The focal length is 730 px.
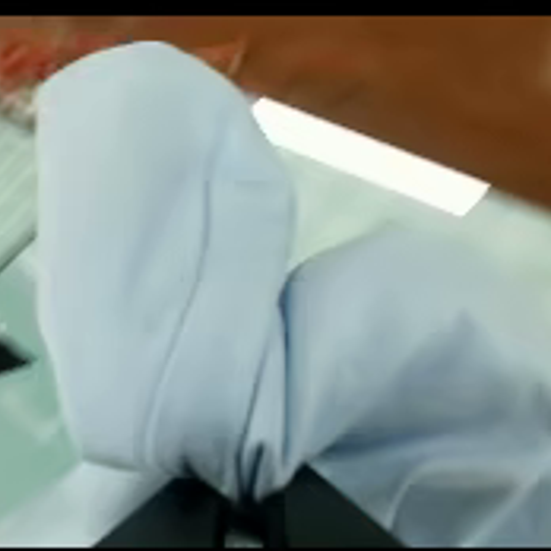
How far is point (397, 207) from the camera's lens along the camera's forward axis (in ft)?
2.567

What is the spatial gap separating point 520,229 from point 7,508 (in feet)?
1.912

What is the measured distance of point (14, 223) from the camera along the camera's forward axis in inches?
36.53

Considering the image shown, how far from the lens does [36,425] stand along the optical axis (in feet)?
2.485

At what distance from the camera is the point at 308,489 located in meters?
0.156

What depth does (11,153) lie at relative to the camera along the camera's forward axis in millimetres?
1008

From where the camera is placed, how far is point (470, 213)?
0.752 m

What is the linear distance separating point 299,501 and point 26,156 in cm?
93.7

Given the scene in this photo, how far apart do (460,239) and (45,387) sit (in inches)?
18.40

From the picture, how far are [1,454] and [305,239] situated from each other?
15.69 inches

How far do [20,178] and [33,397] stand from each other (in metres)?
0.337

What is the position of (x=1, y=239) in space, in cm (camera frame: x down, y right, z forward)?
(-4.7, -35.0, 91.7)

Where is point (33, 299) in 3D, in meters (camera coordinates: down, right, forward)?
(0.028, -0.288, 0.851)

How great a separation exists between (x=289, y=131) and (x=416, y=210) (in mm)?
203

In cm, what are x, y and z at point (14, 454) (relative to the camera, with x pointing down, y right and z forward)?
(18.9, -27.6, 74.6)

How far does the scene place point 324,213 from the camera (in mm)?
802

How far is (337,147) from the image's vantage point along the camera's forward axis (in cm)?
85.4

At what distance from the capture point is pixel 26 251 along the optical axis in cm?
89.4
